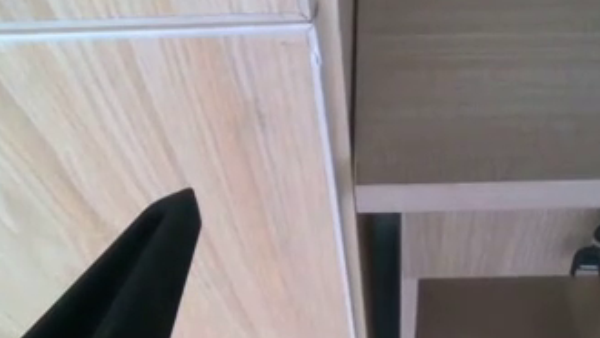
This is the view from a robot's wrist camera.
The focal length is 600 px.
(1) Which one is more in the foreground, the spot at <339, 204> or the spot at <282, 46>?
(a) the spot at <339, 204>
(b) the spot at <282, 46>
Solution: b
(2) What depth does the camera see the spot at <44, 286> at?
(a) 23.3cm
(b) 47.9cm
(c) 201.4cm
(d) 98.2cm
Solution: b
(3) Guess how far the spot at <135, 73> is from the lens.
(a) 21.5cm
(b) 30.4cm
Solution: b
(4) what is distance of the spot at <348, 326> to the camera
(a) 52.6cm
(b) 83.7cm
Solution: a
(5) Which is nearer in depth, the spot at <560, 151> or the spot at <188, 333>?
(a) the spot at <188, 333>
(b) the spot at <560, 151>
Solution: b
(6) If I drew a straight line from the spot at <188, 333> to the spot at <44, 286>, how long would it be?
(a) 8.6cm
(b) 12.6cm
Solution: b
